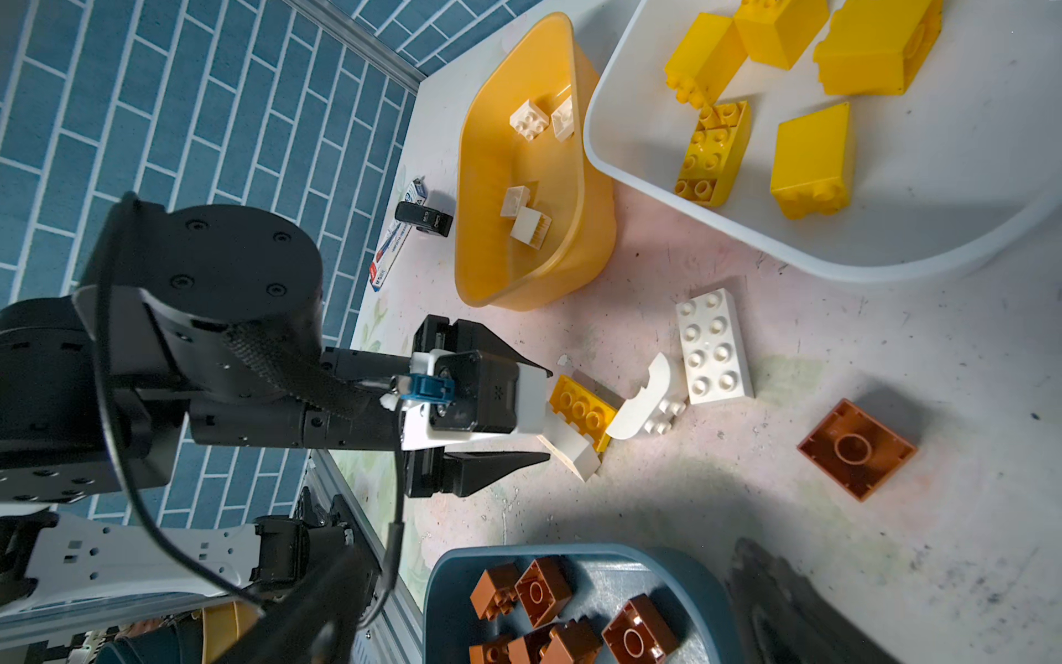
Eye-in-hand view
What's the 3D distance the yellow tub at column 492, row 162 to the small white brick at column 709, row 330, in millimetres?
320 mm
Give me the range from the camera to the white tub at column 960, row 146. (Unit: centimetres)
18.1 cm
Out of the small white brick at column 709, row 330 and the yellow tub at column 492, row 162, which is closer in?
The small white brick
